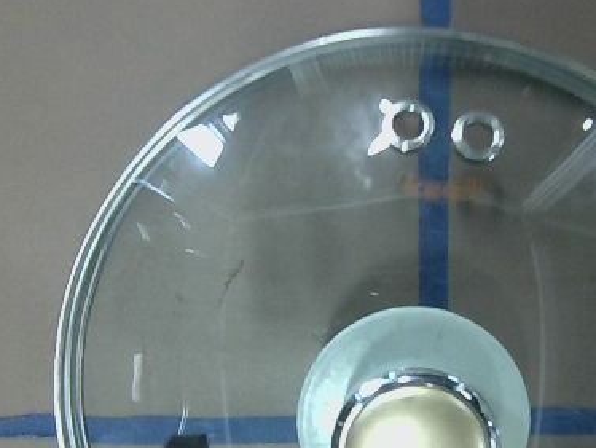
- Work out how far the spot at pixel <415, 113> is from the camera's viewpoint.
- about 0.248 metres
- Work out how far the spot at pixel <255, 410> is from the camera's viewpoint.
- about 0.256 metres
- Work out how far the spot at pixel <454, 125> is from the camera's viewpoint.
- about 0.247 metres
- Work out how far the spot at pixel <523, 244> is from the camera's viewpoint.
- about 0.247 metres
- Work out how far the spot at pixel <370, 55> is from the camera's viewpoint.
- about 0.245 metres
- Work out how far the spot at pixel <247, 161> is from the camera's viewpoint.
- about 0.255 metres
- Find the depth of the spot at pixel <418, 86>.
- about 0.247 metres
